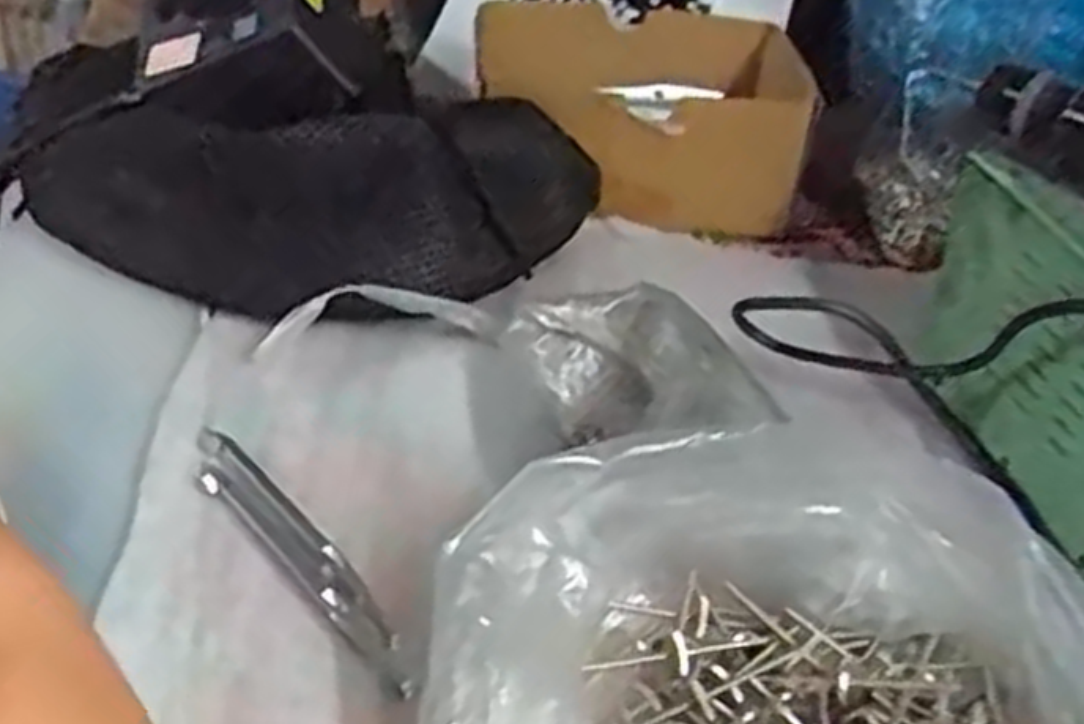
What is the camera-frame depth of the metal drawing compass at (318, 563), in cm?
39.9
